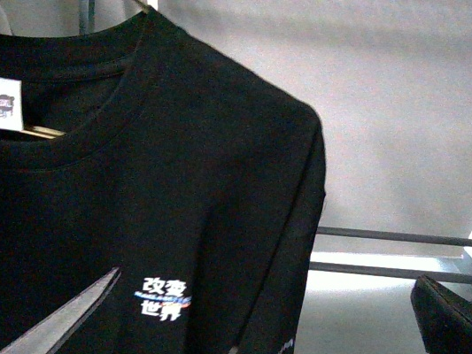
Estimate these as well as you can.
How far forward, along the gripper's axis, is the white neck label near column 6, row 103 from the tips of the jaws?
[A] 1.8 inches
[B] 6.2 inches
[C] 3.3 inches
[B]
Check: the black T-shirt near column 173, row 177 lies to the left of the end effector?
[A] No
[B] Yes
[B]
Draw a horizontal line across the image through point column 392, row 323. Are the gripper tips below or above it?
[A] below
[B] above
[B]
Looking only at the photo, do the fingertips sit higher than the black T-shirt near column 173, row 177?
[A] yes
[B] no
[B]
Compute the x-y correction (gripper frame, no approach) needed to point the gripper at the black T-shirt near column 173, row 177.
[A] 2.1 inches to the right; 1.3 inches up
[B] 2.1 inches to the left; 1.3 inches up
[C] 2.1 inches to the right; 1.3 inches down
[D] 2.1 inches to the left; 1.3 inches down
[D]
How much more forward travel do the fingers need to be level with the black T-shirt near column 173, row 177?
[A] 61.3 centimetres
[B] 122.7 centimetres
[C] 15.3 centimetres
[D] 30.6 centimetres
[C]
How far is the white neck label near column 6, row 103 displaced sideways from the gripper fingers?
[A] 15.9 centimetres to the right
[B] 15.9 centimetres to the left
[B]
